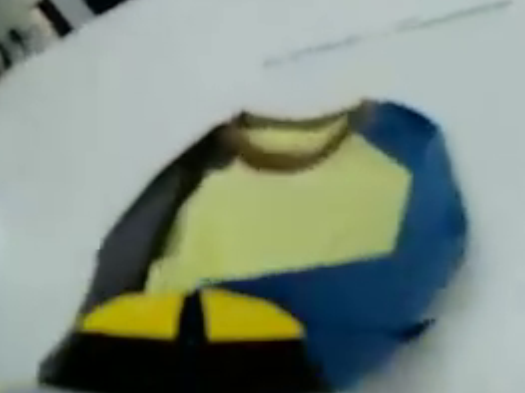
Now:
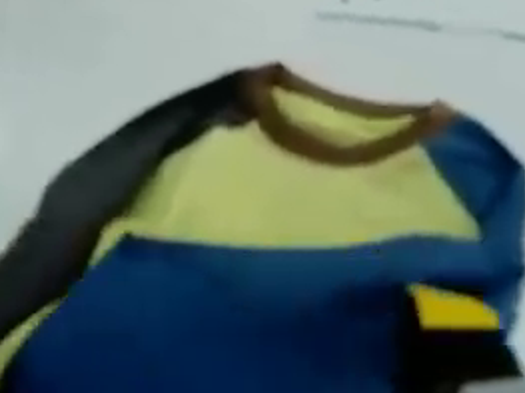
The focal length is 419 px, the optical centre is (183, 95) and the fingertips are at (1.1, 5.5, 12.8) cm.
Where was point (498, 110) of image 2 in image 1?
[420, 90]
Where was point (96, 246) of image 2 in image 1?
[148, 282]
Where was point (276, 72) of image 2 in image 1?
[242, 118]
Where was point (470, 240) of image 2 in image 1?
[412, 195]
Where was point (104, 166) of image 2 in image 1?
[137, 223]
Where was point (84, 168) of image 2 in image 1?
[120, 235]
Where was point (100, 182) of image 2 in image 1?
[138, 237]
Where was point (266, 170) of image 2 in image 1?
[258, 192]
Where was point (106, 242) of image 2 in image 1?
[154, 283]
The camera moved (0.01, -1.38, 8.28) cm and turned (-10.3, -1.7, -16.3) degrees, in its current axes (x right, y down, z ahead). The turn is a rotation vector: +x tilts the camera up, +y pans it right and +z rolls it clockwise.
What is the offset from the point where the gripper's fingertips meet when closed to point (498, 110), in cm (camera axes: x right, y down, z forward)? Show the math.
Same point in image 1: (420, 90)
Lens distortion: too large to triangulate
Estimated depth ≈ 20.8 cm
Right of the camera ≈ 19.7 cm
Down from the camera ≈ 0.9 cm
From the fingertips = (right, down, depth) − fingertips = (19.7, 0.9, 20.8) − (1.1, 5.5, 12.8) = (18.6, -4.6, 8.0) cm
Between the fingers? no
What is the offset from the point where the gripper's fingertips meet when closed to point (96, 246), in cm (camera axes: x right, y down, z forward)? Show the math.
Same point in image 1: (148, 282)
Lens distortion: too large to triangulate
Estimated depth ≈ 21.8 cm
Right of the camera ≈ -4.8 cm
Down from the camera ≈ 8.4 cm
From the fingertips = (right, down, depth) − fingertips = (-4.8, 8.4, 21.8) − (1.1, 5.5, 12.8) = (-5.9, 2.9, 9.0) cm
Between the fingers? no
